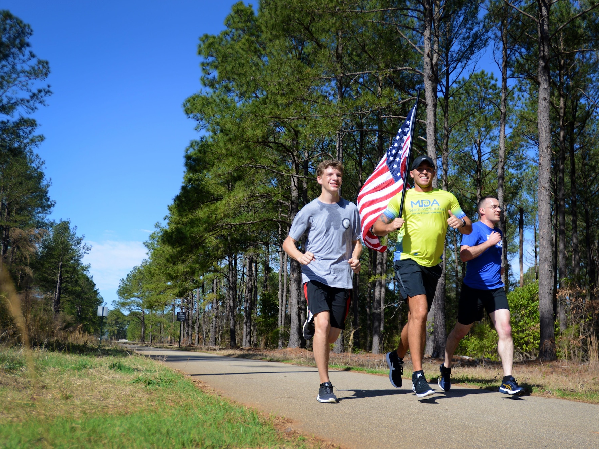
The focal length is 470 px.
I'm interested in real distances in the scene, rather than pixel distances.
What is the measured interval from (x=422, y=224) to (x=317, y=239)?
102 cm

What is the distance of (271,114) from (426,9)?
5636 mm

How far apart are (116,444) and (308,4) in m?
13.7

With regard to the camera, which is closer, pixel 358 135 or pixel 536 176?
pixel 358 135

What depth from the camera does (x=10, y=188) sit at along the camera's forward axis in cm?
3651

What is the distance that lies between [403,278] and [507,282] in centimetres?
2629

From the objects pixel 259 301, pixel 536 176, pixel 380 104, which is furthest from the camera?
pixel 259 301

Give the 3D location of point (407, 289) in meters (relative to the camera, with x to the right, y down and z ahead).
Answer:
(1.02, 0.61, 4.40)

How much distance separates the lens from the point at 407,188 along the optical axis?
17.1ft

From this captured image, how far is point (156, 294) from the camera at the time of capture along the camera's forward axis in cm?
3877

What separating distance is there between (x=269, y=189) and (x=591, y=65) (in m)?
14.5

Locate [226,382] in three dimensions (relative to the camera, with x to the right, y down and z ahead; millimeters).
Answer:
(-924, 2016, 6042)

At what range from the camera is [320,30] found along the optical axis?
16.1 metres

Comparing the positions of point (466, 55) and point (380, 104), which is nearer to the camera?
point (380, 104)

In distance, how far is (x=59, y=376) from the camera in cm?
481

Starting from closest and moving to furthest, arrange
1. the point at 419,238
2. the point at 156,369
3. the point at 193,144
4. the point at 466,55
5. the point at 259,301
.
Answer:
the point at 419,238
the point at 156,369
the point at 466,55
the point at 193,144
the point at 259,301

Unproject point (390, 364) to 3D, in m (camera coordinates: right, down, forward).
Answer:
(0.90, 1.39, 4.64)

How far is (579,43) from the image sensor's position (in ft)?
56.4

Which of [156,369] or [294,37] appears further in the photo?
[294,37]

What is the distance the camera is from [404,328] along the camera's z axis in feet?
15.2

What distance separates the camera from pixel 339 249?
436 centimetres

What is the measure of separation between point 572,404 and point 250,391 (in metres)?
3.08

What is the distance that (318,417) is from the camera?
3.48 meters
